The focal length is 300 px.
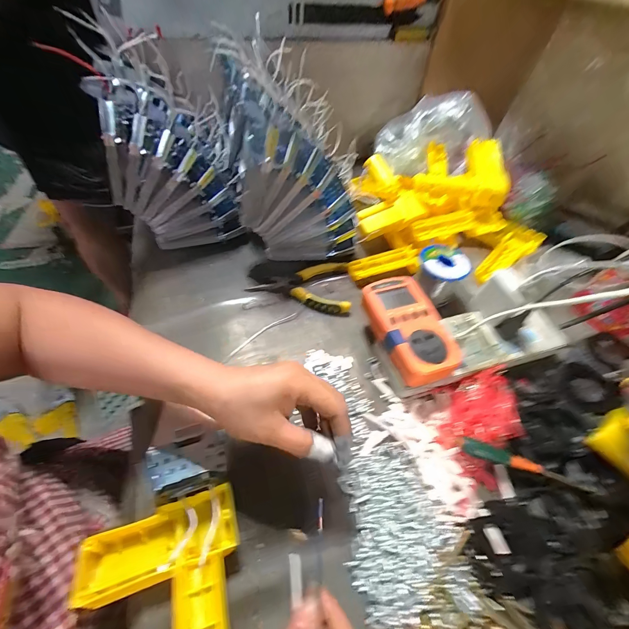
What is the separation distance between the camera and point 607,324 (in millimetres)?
399

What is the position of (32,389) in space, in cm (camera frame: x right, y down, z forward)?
(-97.3, 26.0, 103.1)

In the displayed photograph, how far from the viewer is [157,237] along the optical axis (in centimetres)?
46.0

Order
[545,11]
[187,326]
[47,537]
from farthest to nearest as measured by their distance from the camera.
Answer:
1. [545,11]
2. [187,326]
3. [47,537]

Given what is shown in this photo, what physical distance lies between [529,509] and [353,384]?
0.200m

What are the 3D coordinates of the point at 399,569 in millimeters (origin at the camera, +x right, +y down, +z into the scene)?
(70, 210, 246)

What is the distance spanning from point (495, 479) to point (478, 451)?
0.034 metres

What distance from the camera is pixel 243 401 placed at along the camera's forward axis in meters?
0.225

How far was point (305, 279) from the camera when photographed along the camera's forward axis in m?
0.446

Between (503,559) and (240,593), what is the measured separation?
223mm

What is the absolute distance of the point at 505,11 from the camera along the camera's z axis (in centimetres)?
48.3

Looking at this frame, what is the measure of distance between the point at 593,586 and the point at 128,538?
395 millimetres

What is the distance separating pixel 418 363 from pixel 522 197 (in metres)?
0.386

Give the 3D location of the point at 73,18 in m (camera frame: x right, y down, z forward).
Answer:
(-0.310, -0.380, 0.385)

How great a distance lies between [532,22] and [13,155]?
2.787m

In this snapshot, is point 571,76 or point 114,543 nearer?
point 114,543

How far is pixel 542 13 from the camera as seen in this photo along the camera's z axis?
478 millimetres

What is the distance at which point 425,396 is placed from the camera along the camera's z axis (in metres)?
0.339

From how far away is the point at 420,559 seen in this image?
25.0 cm

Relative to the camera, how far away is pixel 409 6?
0.498 m

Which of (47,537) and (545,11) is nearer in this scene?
(47,537)

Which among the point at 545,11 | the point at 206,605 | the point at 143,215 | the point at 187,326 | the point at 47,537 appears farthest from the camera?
the point at 545,11
